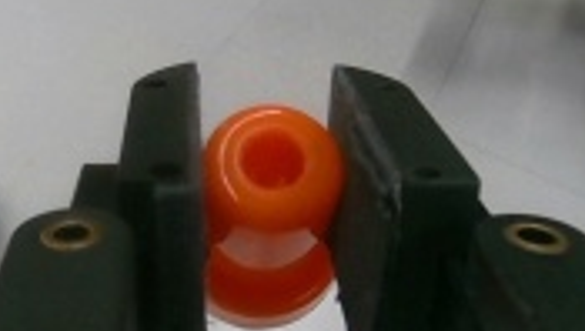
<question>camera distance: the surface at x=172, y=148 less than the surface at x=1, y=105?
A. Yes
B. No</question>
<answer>A</answer>
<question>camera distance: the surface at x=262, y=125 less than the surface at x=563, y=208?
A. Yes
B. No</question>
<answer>A</answer>
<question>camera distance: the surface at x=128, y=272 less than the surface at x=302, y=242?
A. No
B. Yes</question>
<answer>B</answer>
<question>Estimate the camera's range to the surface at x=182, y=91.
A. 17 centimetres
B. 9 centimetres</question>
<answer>B</answer>
